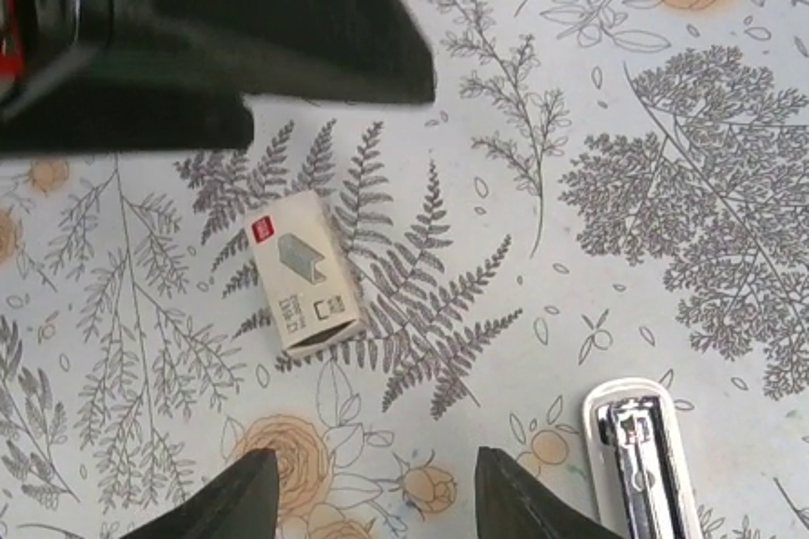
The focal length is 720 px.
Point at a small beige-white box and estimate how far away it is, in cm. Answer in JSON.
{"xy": [305, 278], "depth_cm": 26.4}
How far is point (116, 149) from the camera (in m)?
0.196
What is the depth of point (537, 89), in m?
0.269
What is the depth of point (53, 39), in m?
0.098
